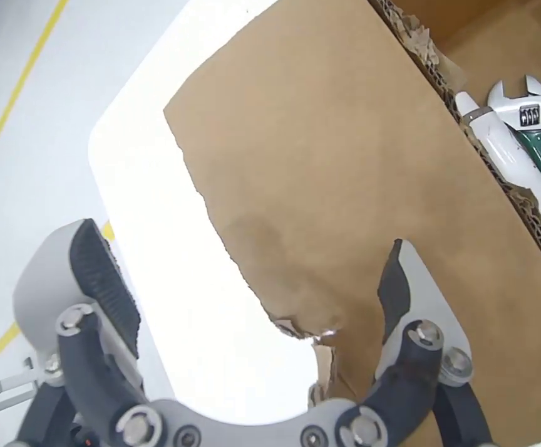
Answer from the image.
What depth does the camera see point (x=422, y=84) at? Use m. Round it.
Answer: 0.13
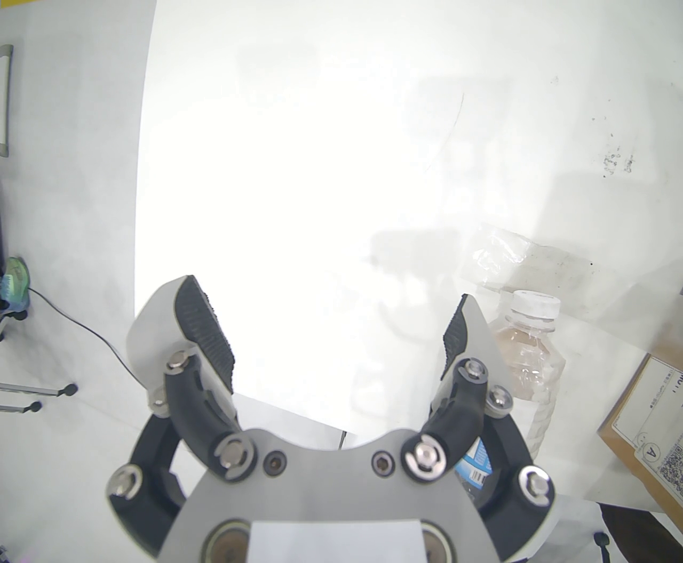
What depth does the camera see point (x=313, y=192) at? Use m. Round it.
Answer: 0.22
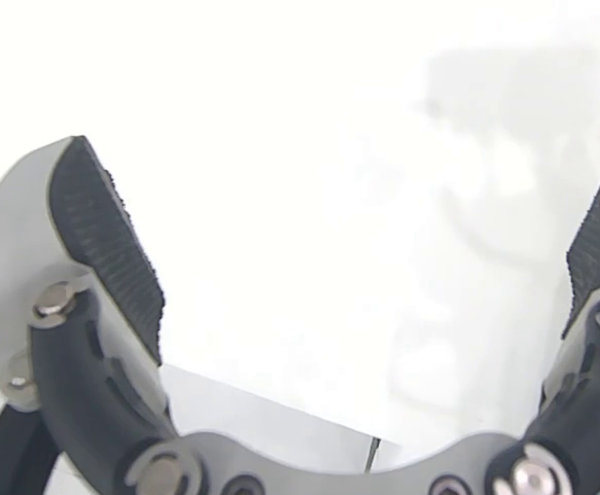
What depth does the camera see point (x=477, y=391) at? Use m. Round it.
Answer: 0.27
